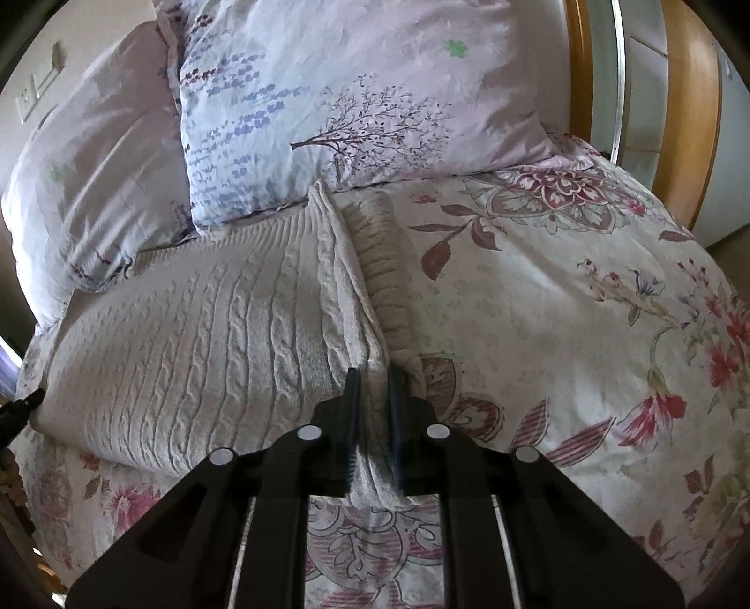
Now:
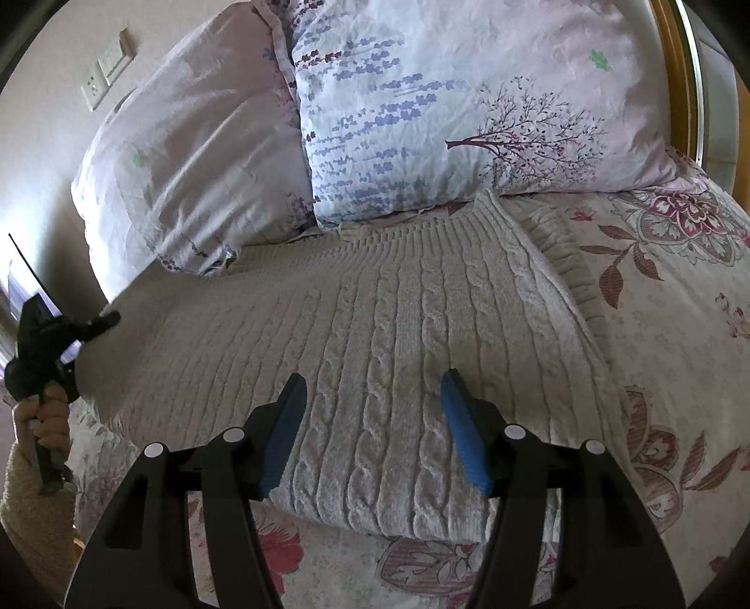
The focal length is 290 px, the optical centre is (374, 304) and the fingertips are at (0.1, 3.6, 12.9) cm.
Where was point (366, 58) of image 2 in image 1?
[233, 73]
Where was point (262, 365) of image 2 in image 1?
[131, 349]
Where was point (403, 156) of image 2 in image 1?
[255, 161]
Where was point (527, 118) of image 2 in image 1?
[366, 113]
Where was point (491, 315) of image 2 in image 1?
[288, 295]
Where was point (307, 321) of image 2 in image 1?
[164, 311]
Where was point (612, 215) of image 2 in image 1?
[460, 195]
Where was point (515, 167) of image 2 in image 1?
[355, 160]
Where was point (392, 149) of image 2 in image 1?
[246, 156]
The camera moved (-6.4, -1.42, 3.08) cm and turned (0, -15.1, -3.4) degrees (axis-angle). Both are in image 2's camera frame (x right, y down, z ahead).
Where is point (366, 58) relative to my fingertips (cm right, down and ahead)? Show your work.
Same point in image 1: (233, 73)
Lens distortion: too large to triangulate
Depth ≈ 19.1 cm
Right of the camera ≈ -0.8 cm
Down from the camera ≈ -22.3 cm
Offset = (right, down, depth) − fingertips = (-0.8, -22.3, 19.1) − (0.1, 3.6, 12.9) = (-0.9, -25.9, 6.2) cm
Would the fingertips close on that exact spot? no
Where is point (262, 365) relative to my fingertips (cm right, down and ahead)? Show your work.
Same point in image 1: (131, 349)
Lens distortion: too large to triangulate
Depth ≈ 16.2 cm
Right of the camera ≈ -6.7 cm
Down from the camera ≈ 3.7 cm
Offset = (right, down, depth) − fingertips = (-6.7, 3.7, 16.2) − (0.1, 3.6, 12.9) = (-6.8, 0.1, 3.3) cm
Would the fingertips close on that exact spot? no
